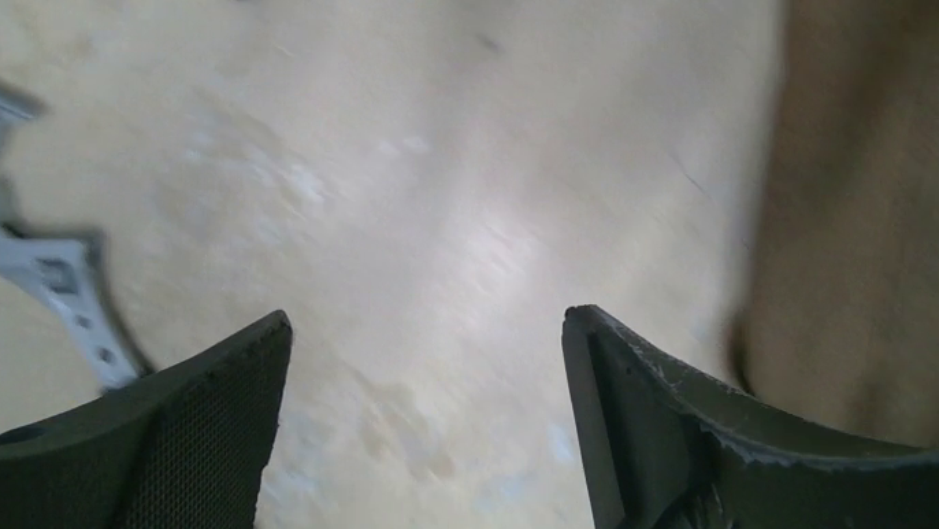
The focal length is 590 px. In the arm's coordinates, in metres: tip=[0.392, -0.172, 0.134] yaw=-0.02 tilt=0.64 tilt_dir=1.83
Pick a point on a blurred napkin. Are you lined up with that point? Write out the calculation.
Blurred napkin: pixel (897, 162)
Spot straight below the gripper: (502, 220)
Offset right in the picture ≈ 0.156 m
Offset up in the picture ≈ 0.032 m
Picture right, in the arm's axes = (cos(yaw), sin(yaw)) = (cos(-0.02), sin(-0.02)) = (1.000, -0.020)
Picture up, in the arm's axes = (-sin(yaw), cos(yaw)) = (0.020, 1.000)
Move = offset right × picture right + offset up × picture up = 0.156 × (1.000, -0.020) + 0.032 × (0.020, 1.000) = (0.157, 0.029) m
New position = tip + move = (0.392, -0.172) + (0.157, 0.029) = (0.549, -0.143) m
Length of the move = √(0.157² + 0.029²) = 0.160 m
Lined up (within 0.02 m)? 0.160 ≥ 0.02, so no
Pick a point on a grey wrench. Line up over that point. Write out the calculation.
Grey wrench: pixel (56, 278)
Spot straight below the gripper: (502, 220)
Offset right in the picture ≈ -0.224 m
Offset up in the picture ≈ -0.037 m
Picture right, in the arm's axes = (cos(yaw), sin(yaw)) = (cos(-0.02), sin(-0.02)) = (1.000, -0.020)
Picture up, in the arm's axes = (-sin(yaw), cos(yaw)) = (0.020, 1.000)
Move = offset right × picture right + offset up × picture up = -0.224 × (1.000, -0.020) + (-0.037) × (0.020, 1.000) = (-0.225, -0.033) m
New position = tip + move = (0.392, -0.172) + (-0.225, -0.033) = (0.167, -0.205) m
Length of the move = √((-0.225)² + (-0.033)²) = 0.227 m
Lined up before the move (within 0.02 m)? 0.227 ≥ 0.02, so no
